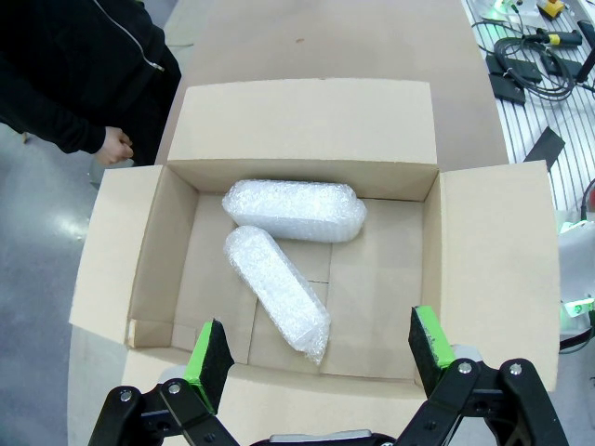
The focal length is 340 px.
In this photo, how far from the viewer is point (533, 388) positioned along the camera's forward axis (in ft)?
0.238

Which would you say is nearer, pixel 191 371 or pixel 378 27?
pixel 191 371

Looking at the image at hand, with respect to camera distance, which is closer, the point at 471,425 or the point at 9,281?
the point at 471,425

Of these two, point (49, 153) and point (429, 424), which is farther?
point (49, 153)

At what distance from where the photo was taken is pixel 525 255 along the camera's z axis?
0.283 m

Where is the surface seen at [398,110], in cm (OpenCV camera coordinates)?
(12.3, -14.3, 38.1)

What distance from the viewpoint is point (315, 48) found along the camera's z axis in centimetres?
57.4

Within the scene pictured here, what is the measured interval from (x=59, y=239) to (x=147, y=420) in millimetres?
2101

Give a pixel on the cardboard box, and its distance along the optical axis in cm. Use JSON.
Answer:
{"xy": [302, 122], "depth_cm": 39.8}

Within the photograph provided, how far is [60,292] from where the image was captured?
5.150 feet

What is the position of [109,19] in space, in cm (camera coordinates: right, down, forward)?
(-38.3, -42.5, 51.6)

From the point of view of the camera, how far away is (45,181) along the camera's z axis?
6.096ft

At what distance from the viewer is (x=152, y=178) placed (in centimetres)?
41.8

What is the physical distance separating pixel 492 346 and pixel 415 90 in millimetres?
312

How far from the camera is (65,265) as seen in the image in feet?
5.295

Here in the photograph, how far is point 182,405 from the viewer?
85 mm

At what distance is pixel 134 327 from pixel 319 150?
308 mm

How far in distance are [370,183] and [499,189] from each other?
0.164m
